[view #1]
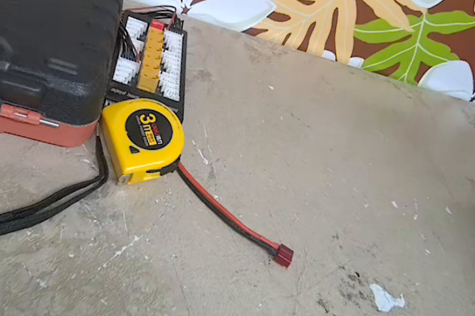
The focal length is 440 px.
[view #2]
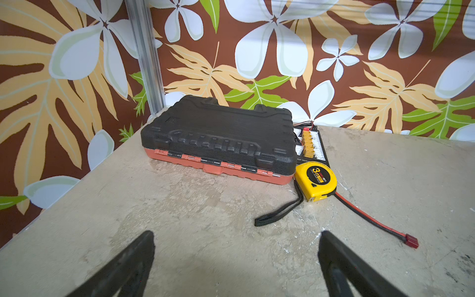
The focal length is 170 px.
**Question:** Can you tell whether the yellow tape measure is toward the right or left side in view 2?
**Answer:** Right

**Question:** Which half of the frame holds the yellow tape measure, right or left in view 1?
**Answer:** Left

